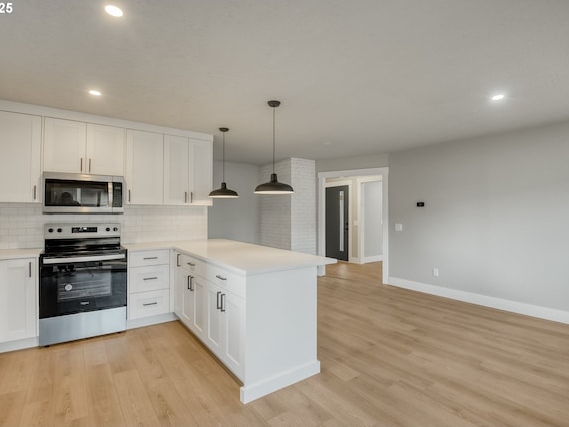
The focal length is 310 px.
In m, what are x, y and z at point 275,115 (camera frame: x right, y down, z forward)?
(-0.10, -1.12, 3.55)

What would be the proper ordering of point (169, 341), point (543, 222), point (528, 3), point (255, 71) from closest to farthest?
point (528, 3)
point (255, 71)
point (169, 341)
point (543, 222)

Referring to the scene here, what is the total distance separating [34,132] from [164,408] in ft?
10.2

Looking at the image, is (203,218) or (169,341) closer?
(169,341)

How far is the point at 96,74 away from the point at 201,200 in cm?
214

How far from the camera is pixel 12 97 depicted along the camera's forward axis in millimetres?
3077

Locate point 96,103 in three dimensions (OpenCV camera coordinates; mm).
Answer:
(-1939, -1134, 3216)

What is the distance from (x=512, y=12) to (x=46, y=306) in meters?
4.37

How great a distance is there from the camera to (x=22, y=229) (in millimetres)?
3510

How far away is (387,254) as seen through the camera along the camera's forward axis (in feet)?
18.7

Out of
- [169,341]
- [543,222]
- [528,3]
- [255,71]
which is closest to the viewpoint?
[528,3]

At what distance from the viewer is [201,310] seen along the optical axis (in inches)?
118

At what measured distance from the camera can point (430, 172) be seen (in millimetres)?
5057

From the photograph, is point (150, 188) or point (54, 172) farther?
point (150, 188)

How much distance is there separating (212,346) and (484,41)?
3.11 m

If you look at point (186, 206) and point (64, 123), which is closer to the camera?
point (64, 123)

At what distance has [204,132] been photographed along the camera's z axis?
14.3ft

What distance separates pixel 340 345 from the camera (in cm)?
313

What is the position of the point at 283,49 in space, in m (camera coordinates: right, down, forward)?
(0.00, -1.13, 2.13)

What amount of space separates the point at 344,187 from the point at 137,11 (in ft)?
23.7

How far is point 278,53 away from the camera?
218cm

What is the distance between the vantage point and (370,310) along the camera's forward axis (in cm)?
424

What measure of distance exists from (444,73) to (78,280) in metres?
3.92
